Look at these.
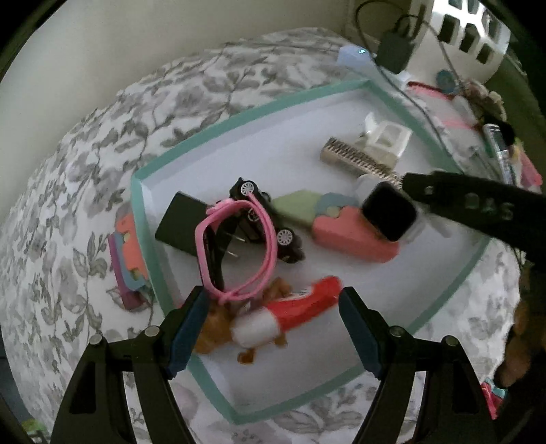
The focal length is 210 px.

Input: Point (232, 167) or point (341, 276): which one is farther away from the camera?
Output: point (232, 167)
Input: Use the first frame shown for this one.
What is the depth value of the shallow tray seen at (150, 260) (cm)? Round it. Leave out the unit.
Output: 14
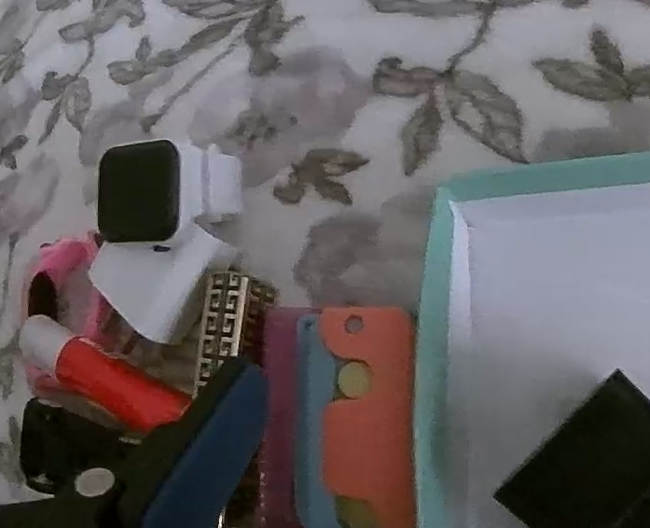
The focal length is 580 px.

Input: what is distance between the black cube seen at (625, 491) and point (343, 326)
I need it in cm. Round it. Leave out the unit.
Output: 8
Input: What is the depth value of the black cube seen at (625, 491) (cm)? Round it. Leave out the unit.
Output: 11
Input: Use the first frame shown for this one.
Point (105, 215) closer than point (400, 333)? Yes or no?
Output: No.
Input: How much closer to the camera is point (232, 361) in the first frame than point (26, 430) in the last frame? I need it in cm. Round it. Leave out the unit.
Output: 5
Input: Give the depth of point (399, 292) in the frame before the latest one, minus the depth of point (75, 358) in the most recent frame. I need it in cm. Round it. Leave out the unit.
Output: -4
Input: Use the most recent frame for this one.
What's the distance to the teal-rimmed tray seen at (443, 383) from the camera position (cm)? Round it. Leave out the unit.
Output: 14
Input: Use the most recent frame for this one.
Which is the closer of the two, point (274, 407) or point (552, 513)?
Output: point (552, 513)
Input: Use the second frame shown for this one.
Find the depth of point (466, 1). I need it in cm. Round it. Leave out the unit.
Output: 19
